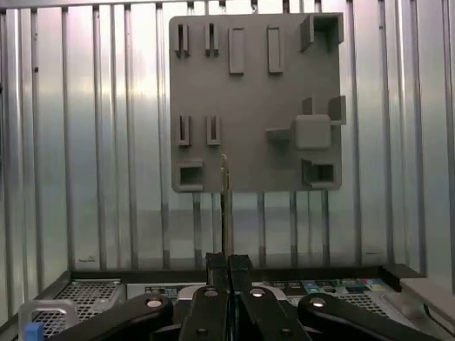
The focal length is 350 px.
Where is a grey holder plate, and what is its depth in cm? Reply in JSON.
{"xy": [257, 99], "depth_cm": 42.1}
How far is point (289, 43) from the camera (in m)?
0.421
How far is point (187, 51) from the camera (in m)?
0.411
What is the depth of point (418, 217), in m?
0.423
